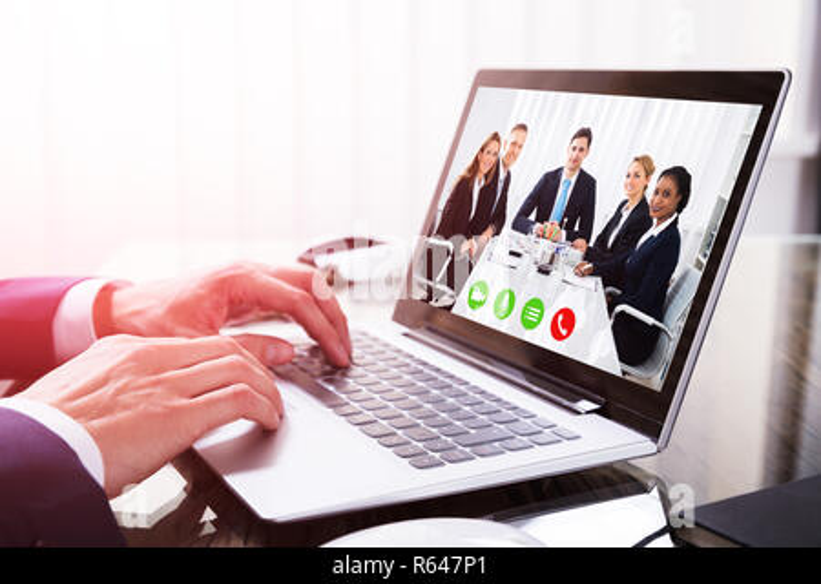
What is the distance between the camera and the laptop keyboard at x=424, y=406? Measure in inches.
34.9 in

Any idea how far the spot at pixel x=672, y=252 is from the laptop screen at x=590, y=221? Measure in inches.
3.2 in

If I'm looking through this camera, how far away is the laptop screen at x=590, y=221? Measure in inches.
36.7 in

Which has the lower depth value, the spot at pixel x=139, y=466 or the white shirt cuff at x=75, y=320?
the spot at pixel x=139, y=466

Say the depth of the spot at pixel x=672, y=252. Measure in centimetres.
86.5 cm

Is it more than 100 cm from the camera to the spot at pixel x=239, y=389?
no

